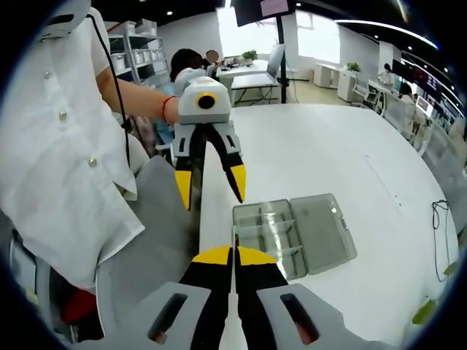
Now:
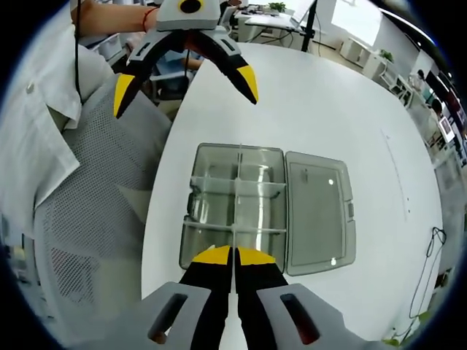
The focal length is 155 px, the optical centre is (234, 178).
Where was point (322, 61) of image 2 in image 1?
[301, 107]
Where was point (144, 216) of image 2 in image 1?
hidden
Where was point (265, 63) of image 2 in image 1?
[257, 126]
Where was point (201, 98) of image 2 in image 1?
[217, 170]
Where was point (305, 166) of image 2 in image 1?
[304, 205]
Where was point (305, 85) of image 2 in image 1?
[291, 139]
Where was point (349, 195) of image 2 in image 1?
[340, 214]
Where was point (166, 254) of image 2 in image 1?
hidden
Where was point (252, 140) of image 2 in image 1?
[264, 196]
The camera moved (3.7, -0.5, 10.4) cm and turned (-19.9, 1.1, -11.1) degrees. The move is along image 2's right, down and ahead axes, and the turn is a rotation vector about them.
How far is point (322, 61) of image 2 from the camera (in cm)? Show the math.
In image 1: (301, 107)
Lens distortion: too large to triangulate
Depth by eye ≈ 45.0 cm
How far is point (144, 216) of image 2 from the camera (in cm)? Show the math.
In image 1: hidden, so can't triangulate
Depth by eye ≈ 22.9 cm
